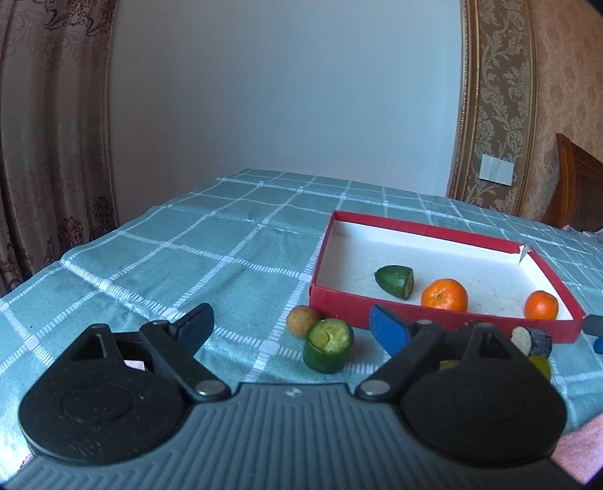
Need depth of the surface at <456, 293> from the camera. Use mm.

approximately 214 mm

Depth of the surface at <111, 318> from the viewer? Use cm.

approximately 20.0 cm

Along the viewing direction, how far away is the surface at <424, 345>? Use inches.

approximately 3.1 in

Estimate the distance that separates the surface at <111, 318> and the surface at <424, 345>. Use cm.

approximately 23.7 cm

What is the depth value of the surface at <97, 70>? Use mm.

approximately 684 mm

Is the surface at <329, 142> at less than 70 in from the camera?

yes

